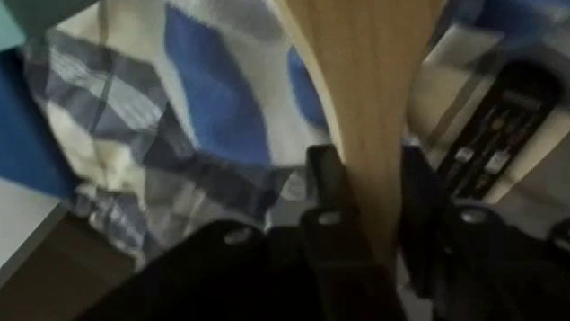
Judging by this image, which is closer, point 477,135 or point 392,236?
point 392,236

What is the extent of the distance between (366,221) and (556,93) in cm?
34.2

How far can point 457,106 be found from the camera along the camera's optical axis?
0.496m

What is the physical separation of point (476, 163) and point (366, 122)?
0.396m

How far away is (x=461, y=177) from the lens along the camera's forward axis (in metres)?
0.546

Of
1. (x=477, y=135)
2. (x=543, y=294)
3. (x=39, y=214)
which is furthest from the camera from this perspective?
(x=39, y=214)

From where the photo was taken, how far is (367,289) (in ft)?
0.331

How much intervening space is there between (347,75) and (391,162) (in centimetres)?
2.3

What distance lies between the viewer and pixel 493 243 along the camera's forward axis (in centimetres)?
12.2

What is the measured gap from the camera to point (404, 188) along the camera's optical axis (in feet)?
0.494

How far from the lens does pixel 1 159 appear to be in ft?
3.224

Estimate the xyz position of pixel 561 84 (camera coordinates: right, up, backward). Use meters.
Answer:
(0.182, 0.051, -0.444)

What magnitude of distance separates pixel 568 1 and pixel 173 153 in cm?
48.0

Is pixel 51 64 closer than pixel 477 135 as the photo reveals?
No

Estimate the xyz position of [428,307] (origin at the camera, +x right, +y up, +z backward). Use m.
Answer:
(0.029, -0.030, -0.140)

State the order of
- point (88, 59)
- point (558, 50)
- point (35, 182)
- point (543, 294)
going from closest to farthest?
point (543, 294) < point (558, 50) < point (88, 59) < point (35, 182)

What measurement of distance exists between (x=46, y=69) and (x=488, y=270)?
70.5 centimetres

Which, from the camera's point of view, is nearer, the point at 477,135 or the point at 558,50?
the point at 558,50

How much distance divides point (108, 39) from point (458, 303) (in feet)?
1.834

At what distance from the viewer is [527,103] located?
464 mm

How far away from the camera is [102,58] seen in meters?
0.653

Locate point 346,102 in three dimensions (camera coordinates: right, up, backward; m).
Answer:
(0.014, 0.014, -0.154)

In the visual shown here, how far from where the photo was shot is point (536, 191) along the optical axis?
0.530m
